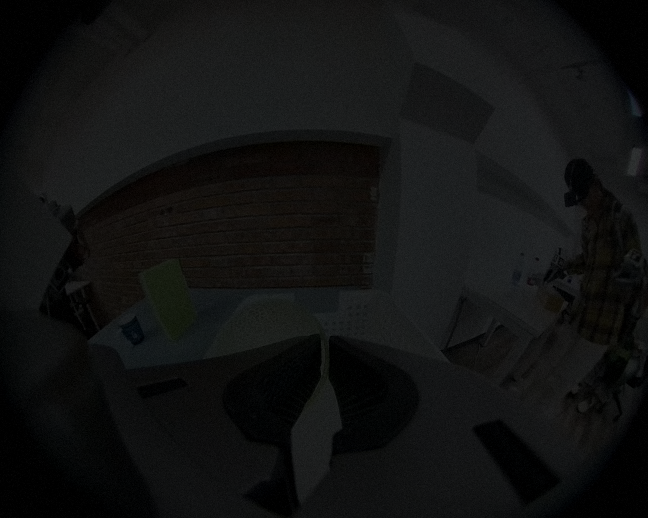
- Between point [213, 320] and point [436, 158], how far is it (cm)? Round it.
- 105 centimeters
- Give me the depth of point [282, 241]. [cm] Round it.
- 69 centimeters
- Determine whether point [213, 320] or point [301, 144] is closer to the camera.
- Point [213, 320]
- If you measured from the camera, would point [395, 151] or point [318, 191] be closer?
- Point [395, 151]
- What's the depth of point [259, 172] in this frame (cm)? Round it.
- 59 centimeters
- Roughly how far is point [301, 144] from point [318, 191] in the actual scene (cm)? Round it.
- 22 centimeters
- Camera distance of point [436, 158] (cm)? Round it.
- 44 centimeters
